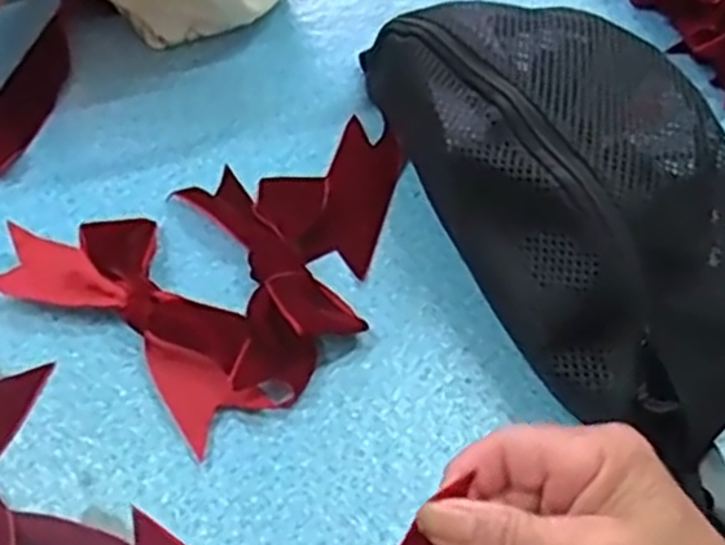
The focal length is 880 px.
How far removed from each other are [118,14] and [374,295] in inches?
10.80

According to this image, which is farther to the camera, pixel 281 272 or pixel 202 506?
pixel 281 272

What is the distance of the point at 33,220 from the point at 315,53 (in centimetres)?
20.6

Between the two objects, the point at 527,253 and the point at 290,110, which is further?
the point at 290,110

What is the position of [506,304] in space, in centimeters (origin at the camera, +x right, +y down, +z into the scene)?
(6.7, 1.5, 40.6)

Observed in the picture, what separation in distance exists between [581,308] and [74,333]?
242mm

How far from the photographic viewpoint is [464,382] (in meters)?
0.420

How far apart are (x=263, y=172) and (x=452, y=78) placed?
0.406 ft

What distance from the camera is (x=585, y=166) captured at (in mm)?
390

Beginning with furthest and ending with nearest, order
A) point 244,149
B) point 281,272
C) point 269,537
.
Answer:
point 244,149, point 281,272, point 269,537

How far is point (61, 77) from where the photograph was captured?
539 millimetres

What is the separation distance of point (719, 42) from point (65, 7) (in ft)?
1.340

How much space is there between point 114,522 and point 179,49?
12.27 inches

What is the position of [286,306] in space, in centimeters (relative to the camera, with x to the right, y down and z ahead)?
(-3.6, 1.6, 41.6)

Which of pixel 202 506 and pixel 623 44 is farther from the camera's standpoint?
pixel 623 44

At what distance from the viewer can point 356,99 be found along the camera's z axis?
0.535m

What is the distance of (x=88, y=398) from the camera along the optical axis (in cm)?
41.1

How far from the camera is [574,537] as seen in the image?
290mm

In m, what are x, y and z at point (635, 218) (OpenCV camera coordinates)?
(0.118, -0.024, 0.382)

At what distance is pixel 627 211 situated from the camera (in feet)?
1.252

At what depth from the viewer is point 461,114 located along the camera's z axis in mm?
423

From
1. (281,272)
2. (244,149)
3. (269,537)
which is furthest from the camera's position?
(244,149)

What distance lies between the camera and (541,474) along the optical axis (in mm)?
311
